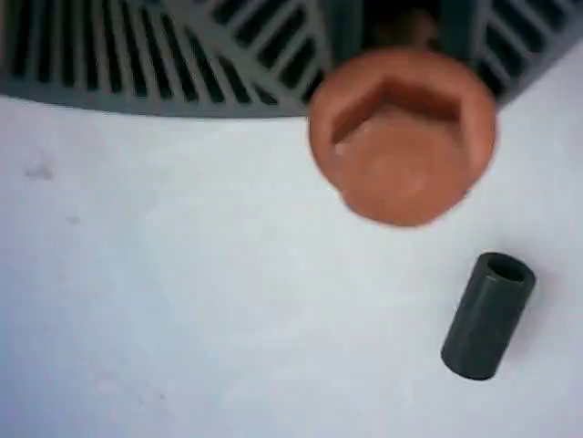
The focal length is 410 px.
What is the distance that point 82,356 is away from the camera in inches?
7.68

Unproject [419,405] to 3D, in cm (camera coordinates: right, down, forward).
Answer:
(7.7, 10.6, 23.1)

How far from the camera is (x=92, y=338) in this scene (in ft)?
0.65

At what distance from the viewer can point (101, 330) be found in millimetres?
201

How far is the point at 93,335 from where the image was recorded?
7.85 inches

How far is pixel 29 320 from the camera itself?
0.19 metres

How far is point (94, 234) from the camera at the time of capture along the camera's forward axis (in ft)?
0.71

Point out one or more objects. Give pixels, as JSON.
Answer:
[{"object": "bolt", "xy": [401, 137]}]

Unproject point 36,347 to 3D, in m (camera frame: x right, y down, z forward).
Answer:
(-0.112, 0.061, 0.191)

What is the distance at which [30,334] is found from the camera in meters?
0.19

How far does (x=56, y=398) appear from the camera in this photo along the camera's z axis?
18.7cm
